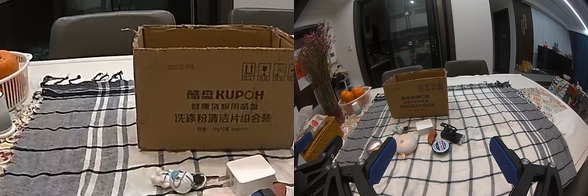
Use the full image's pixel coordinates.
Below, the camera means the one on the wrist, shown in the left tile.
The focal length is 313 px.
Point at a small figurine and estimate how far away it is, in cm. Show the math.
Pixel: (172, 179)
Opposite edges: (151, 175), (202, 186)
Apparent size = √((202 − 151)² + (186 − 175)²) = 52 px
Real size ≈ 6.5 cm
Depth = focal length × real size ÷ apparent size = 313 × 6.5 ÷ 52 = 39.1 cm
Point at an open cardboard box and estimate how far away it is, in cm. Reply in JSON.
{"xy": [221, 93], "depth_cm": 38.7}
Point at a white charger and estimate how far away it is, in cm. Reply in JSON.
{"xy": [250, 174], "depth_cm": 34.8}
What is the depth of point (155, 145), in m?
0.440
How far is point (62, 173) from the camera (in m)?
0.421
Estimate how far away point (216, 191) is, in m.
0.360
